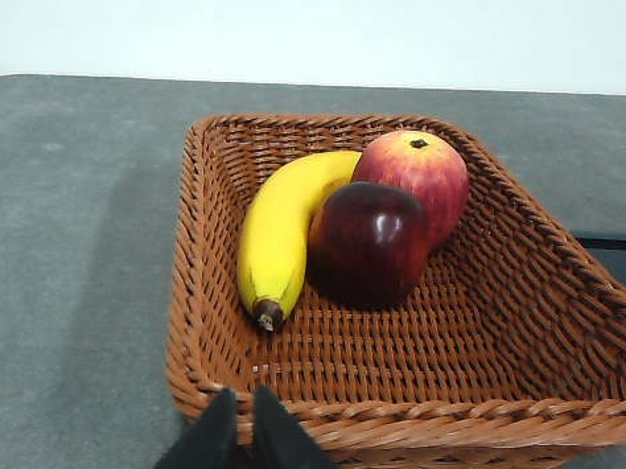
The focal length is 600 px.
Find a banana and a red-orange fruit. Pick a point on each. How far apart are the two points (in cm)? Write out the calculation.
Banana: pixel (281, 226), depth ≈ 32.9 cm
Red-orange fruit: pixel (420, 175), depth ≈ 34.1 cm
Offset in the image plane ≈ 8.5 cm
Depth offset = 34.1 - 32.9 = 1.2 cm
Straight-line distance = sqrt(offset in the image plane^2 + depth offset^2) = sqrt(8.5^2 + 1.2^2) = 8.6 cm
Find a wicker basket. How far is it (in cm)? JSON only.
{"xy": [552, 326], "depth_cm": 28.3}
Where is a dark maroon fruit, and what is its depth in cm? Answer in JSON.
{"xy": [367, 241], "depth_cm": 30.8}
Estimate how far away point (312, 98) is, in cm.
68.7
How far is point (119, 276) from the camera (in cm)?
37.2
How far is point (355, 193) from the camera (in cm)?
32.0
